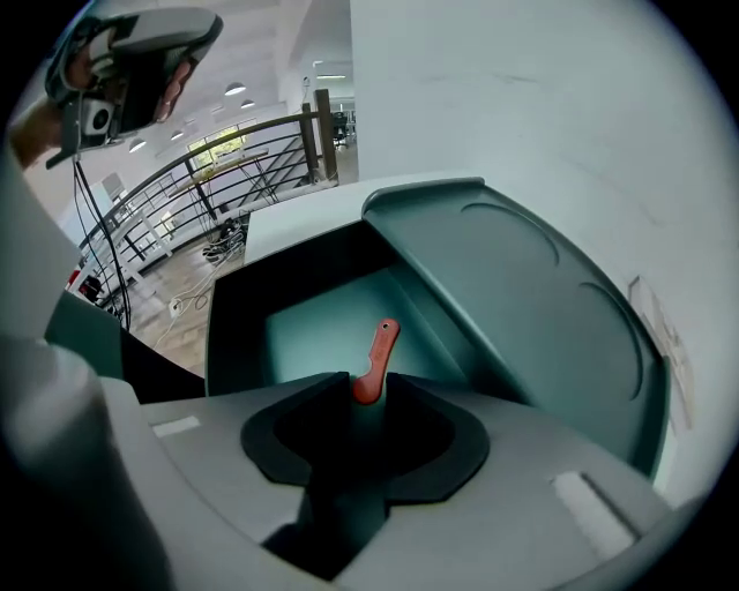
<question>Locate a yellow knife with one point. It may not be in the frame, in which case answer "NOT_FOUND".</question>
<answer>NOT_FOUND</answer>
<question>At which pixel can you see the lid, and how far away, in meters? It may not be in the frame, in which case answer "NOT_FOUND".</question>
<answer><521, 311>, 0.07 m</answer>
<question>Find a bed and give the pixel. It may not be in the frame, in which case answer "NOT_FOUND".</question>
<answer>NOT_FOUND</answer>
<question>What's the distance from my viewpoint to the red utility knife? No need to be exact. It may not be in the frame, in which case answer "NOT_FOUND".</question>
<answer>0.12 m.</answer>
